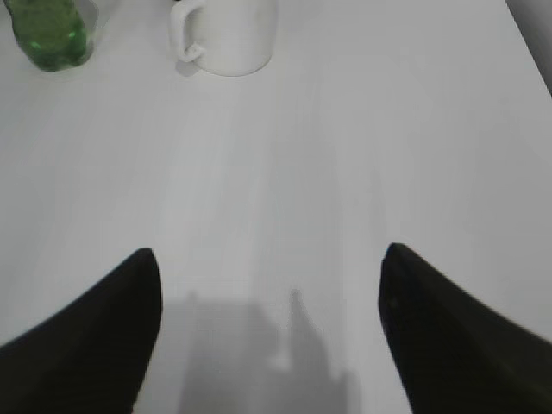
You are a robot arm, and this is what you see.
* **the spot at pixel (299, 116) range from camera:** 37.6 cm.
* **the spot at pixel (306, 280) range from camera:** 28.7 cm.
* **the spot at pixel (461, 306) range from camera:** 8.7 cm.
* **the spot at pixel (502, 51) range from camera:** 45.6 cm.
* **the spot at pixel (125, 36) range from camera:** 42.6 cm.
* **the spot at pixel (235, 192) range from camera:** 32.4 cm.
